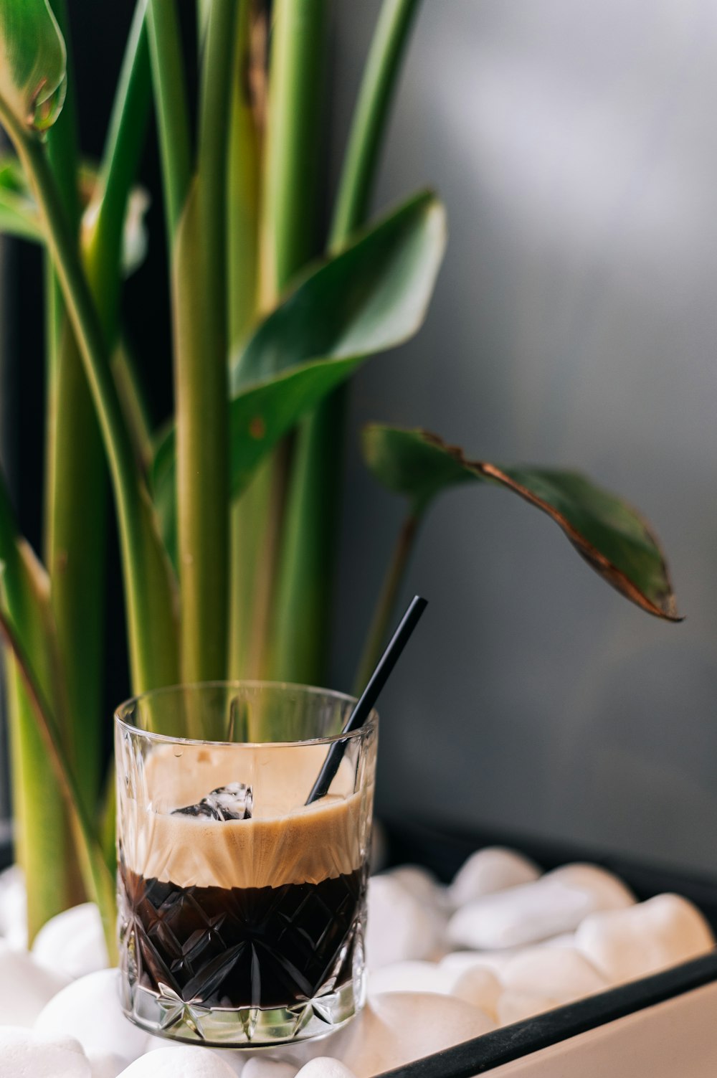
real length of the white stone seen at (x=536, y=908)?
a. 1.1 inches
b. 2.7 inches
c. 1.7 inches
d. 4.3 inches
b
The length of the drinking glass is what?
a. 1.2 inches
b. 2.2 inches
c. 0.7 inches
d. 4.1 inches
d
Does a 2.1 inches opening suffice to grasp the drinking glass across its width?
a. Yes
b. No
b
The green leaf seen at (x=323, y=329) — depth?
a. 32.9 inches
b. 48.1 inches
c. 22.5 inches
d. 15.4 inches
c
